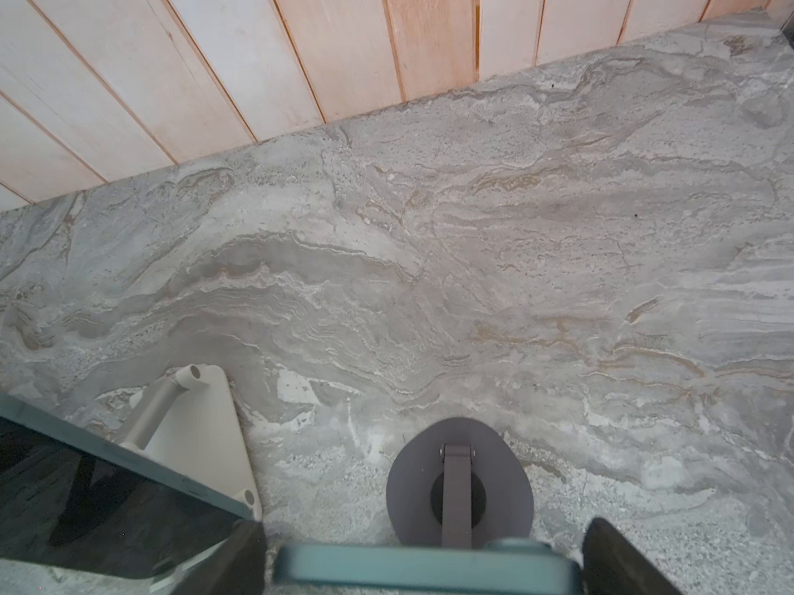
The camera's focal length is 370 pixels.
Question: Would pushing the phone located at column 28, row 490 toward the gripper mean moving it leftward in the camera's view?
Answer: No.

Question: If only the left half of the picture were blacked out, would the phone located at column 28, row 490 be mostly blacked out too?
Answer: Yes.

